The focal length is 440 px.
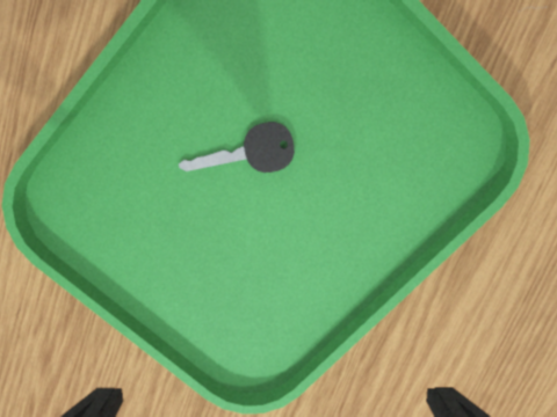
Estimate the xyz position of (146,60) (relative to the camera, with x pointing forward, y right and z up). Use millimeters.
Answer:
(208, -63, 71)

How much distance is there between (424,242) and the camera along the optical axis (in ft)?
0.76

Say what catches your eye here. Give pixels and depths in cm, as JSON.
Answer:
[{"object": "key", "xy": [254, 150], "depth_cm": 21.5}, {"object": "tray", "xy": [244, 235], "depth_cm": 22.9}]

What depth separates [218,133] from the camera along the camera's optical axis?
21.6 centimetres

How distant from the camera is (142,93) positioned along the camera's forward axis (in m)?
0.21

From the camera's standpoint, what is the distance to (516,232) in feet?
0.77

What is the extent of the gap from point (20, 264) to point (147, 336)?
0.261ft

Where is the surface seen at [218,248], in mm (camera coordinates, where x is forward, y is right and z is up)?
(230, -32, -21)

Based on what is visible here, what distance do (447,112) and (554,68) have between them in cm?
5.4

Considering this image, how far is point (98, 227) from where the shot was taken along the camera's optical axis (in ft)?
0.74

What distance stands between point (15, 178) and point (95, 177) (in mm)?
36

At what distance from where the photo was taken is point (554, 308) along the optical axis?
0.24 metres

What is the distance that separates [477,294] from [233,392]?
0.14m

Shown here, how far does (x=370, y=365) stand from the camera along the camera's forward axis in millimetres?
250

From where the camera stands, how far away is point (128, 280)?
234 millimetres
